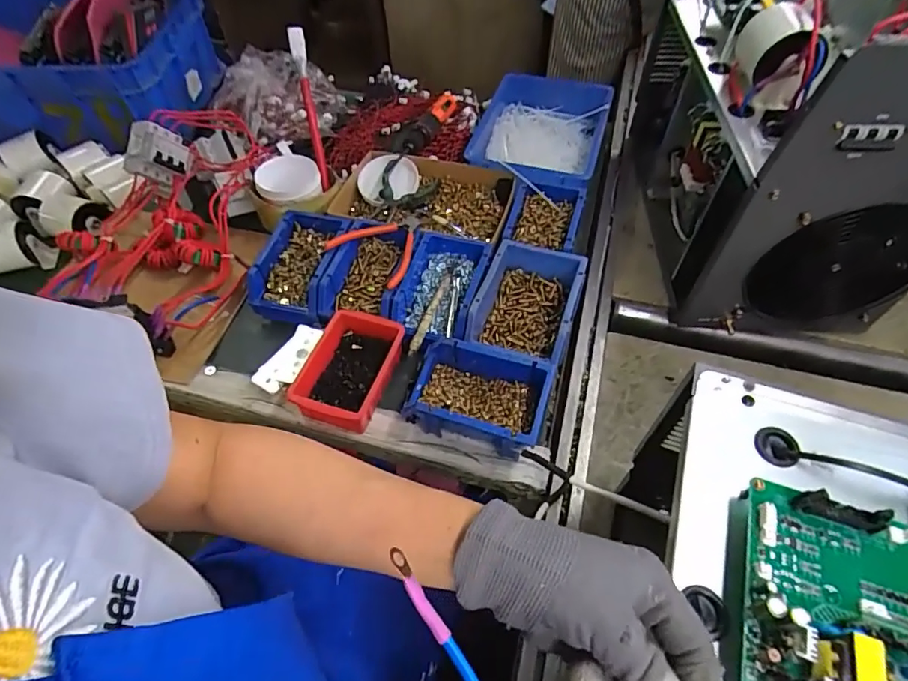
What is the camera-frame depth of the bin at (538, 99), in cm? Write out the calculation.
Opposite edges: (483, 113), (601, 142)
Physical span across the line of sight ≈ 21.9 cm
Apparent span = sqrt((601 - 483)^2 + (142 - 113)^2) = 122 px
Focal length ≈ 500 px
Distance = focal length * physical span / apparent span = 500 * 21.9 / 122 = 89.8 cm
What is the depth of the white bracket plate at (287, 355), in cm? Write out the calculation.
Opposite edges: (319, 328), (262, 390)
Physical span across the line of sight ≈ 11.0 cm
Apparent span = sqrt((319 - 262)^2 + (390 - 328)^2) = 84 px
Distance = focal length * physical span / apparent span = 500 * 11.0 / 84 = 65.5 cm
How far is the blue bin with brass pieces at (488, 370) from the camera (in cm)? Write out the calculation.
Opposite edges: (415, 378), (544, 418)
Physical span across the line of sight ≈ 16.1 cm
Apparent span = sqrt((544 - 415)^2 + (418 - 378)^2) = 135 px
Distance = focal length * physical span / apparent span = 500 * 16.1 / 135 = 59.6 cm
